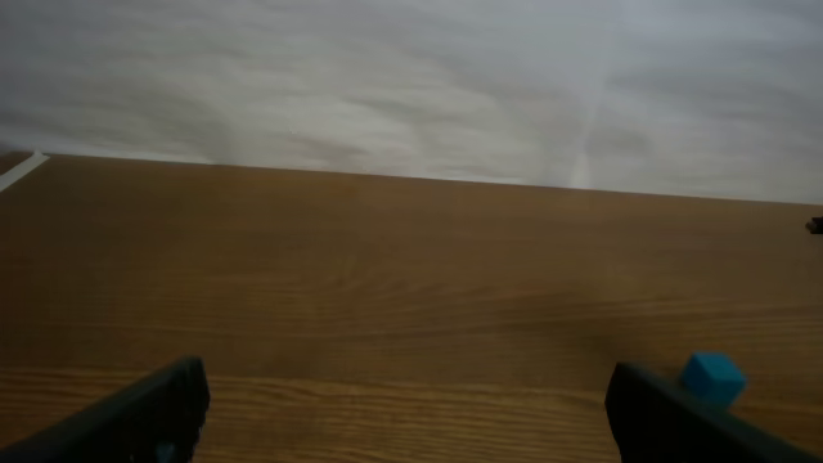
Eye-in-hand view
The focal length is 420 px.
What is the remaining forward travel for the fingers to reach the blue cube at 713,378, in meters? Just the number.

0.163

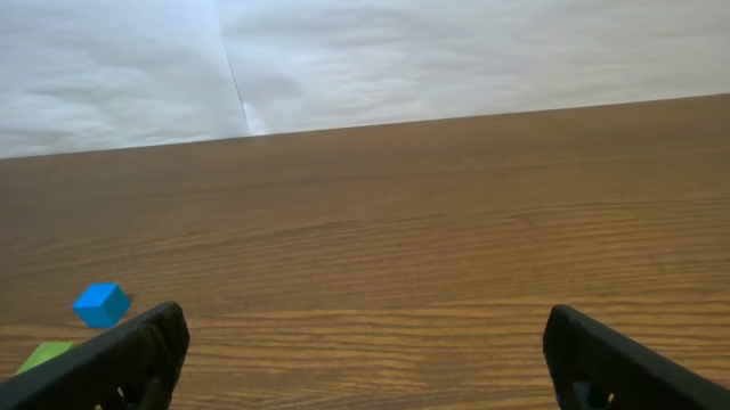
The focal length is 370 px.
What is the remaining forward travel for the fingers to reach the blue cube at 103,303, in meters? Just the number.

0.160

